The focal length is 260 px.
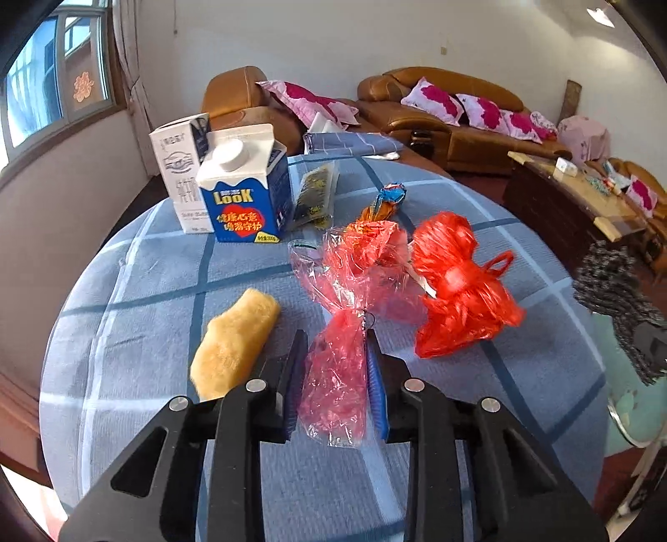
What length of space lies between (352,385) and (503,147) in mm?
2252

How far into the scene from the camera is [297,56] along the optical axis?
1641 mm

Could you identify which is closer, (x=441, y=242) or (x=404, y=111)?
(x=441, y=242)

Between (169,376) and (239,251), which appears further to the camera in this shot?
(239,251)

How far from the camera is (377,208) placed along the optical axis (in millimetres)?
249

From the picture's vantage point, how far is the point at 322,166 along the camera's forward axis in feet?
1.063

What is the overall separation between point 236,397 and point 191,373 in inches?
3.31

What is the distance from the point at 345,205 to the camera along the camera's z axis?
0.936 ft

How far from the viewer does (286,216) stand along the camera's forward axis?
26.5 cm

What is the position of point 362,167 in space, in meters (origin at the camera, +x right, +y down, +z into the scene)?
(0.041, -0.153, 0.346)

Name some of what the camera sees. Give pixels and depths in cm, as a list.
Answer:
- crumpled pink cellophane wrapper [338,358]: 11.1 cm
- blue checked tabletop [146,291]: 20.2 cm
- knotted red plastic bag [463,287]: 12.8 cm

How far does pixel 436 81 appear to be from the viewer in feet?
5.582

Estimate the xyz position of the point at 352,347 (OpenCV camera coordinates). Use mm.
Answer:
(8, 32, 111)

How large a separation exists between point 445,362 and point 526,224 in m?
1.452

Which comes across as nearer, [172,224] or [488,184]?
[172,224]

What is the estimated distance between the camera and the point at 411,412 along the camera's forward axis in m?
0.069

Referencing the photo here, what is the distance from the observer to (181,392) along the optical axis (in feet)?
0.459

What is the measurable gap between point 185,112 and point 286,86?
54.94 inches
